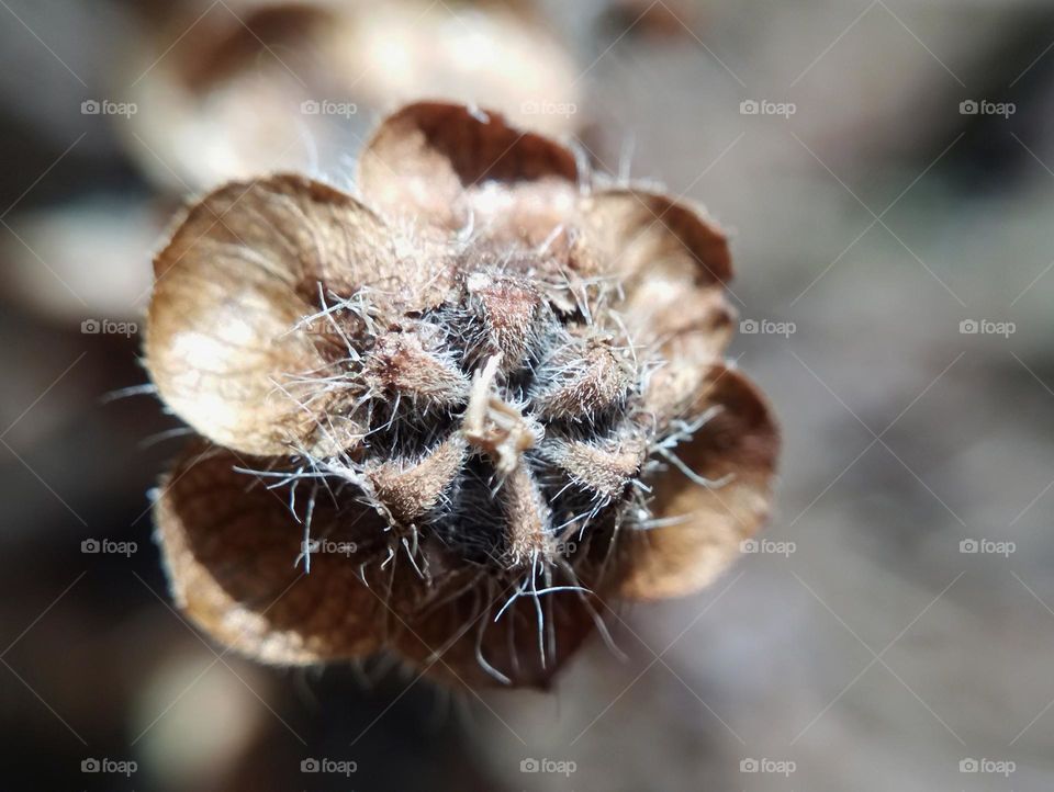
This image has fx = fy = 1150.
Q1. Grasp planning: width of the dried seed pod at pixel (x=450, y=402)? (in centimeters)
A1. Approx. 1.5 cm

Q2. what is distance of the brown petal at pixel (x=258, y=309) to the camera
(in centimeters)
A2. Approx. 2.8 cm

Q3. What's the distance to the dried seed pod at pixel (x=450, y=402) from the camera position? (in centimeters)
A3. Approx. 2.6 cm

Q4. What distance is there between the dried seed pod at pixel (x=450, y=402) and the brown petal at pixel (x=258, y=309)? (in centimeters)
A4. Approx. 0.5 cm

